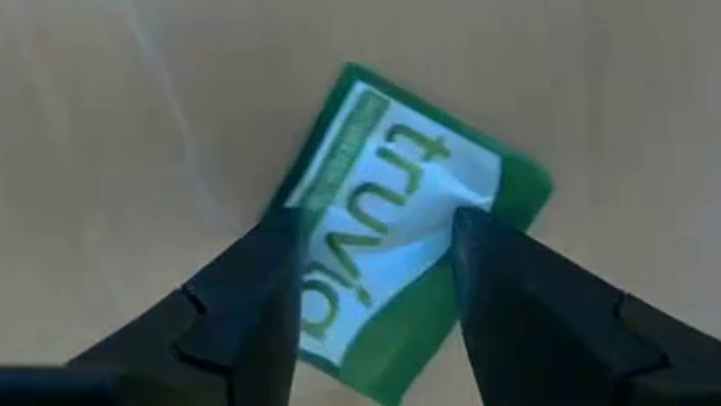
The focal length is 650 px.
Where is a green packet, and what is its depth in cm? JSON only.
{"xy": [396, 165], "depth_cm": 10.9}
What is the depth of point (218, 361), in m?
0.06
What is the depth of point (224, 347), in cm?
6.2
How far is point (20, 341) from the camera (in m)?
0.12
